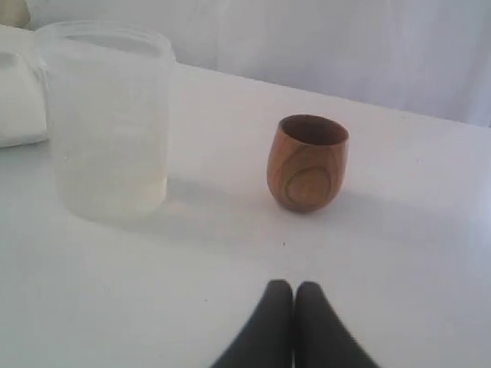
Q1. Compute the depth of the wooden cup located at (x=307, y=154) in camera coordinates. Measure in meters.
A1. 0.42 meters

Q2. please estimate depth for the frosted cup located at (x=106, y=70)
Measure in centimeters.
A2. 33 centimeters

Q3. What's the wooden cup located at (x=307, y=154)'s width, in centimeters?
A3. 7 centimeters

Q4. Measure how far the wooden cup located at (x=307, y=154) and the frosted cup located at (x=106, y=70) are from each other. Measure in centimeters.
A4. 18 centimeters

